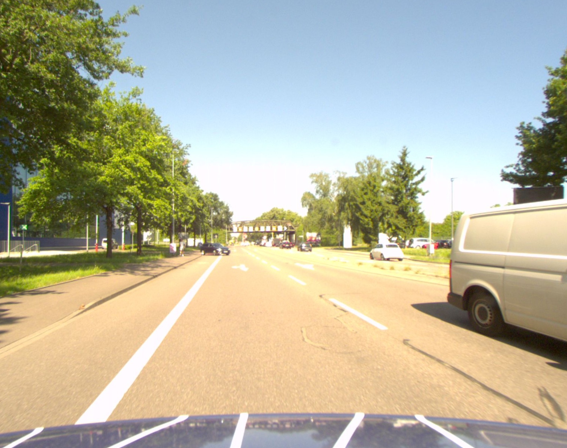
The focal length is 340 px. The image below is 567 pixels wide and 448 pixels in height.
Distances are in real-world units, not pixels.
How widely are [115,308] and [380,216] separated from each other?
50.0 meters

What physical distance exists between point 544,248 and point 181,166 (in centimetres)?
3611

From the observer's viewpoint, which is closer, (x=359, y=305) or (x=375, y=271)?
(x=359, y=305)

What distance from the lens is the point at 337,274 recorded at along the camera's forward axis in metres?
15.9

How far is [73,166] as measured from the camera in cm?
1405

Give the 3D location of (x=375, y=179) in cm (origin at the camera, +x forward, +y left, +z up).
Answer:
(5461, -1349, 657)

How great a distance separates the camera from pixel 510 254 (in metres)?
4.99

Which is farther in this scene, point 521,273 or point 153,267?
point 153,267

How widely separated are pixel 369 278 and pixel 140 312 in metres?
9.22

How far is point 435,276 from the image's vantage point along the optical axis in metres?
6.50

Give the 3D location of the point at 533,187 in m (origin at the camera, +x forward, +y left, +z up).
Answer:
(25.30, -16.47, 2.34)

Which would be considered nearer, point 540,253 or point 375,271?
point 540,253

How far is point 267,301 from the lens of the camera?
9131 millimetres

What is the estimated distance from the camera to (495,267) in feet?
16.9

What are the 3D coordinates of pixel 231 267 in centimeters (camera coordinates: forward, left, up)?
(2076, 334, -269)

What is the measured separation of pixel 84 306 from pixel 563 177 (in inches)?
1047

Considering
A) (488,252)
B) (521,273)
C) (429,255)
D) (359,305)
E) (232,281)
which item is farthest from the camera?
(232,281)

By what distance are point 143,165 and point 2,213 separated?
20.7m

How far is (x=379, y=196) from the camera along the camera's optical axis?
54607mm

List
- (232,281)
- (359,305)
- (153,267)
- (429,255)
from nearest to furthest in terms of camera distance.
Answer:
(429,255), (359,305), (232,281), (153,267)

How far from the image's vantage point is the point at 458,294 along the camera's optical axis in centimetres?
584

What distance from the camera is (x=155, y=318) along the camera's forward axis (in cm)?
707

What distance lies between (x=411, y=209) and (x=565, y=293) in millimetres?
43204
